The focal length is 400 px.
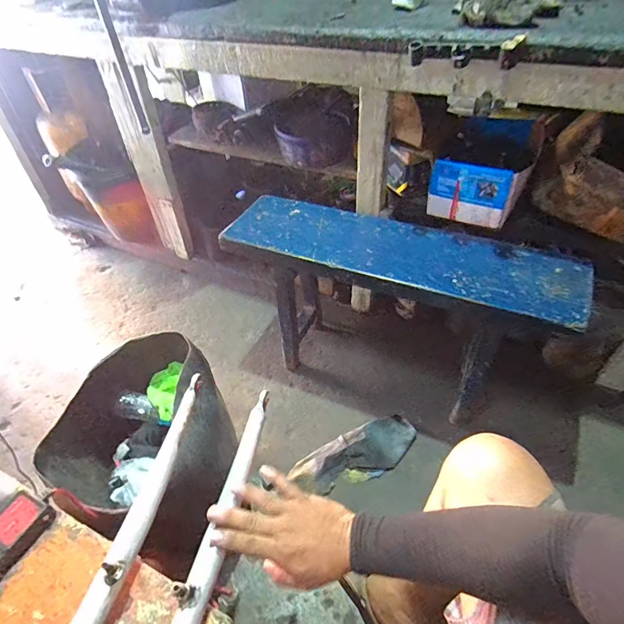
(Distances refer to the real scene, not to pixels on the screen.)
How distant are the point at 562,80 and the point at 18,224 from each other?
2099 mm

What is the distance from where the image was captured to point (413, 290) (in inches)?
34.75

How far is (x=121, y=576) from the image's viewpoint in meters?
0.43

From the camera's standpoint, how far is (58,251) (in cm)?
183.3

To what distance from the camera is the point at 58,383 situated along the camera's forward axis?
1.29 metres

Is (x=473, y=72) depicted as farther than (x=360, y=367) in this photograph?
No

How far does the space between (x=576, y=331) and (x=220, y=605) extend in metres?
0.93

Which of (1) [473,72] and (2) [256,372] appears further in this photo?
(2) [256,372]

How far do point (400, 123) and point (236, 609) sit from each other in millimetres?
1147

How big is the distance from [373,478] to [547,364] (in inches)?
23.41

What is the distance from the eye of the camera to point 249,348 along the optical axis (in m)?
1.34

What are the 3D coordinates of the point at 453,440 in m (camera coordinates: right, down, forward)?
(0.379, 0.347, 1.047)

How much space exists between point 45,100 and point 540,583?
205.8 centimetres

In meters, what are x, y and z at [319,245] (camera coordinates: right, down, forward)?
(0.019, -0.155, 0.990)

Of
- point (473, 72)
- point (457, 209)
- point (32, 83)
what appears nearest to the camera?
point (473, 72)

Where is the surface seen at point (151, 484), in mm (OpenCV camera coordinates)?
(-210, 227, 509)

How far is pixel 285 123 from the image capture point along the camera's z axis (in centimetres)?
132.1

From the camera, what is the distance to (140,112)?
44.70 inches

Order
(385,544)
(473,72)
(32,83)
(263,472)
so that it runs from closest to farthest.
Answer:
(385,544) < (263,472) < (473,72) < (32,83)

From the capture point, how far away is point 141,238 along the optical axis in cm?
167.4

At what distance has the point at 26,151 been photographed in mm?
1770

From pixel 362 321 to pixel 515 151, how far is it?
2.125ft

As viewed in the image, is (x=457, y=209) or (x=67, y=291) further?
(x=67, y=291)
